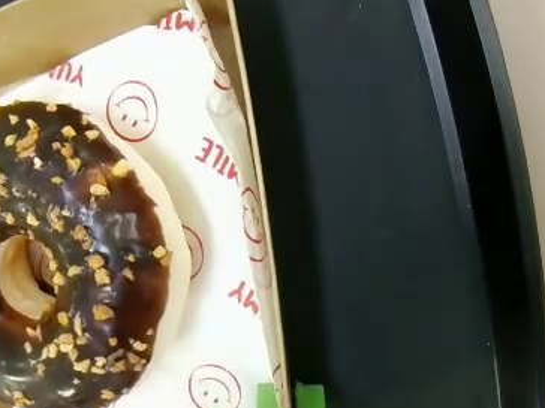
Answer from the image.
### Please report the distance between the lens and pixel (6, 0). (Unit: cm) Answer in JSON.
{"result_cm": 16.7}

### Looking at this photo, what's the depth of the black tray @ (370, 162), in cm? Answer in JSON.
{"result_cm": 14.8}

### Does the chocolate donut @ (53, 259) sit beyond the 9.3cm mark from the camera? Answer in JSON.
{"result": true}

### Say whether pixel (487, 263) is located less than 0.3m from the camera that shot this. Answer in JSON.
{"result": true}

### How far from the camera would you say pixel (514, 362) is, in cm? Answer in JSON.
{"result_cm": 14.3}

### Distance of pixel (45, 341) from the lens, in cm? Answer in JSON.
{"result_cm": 13.5}

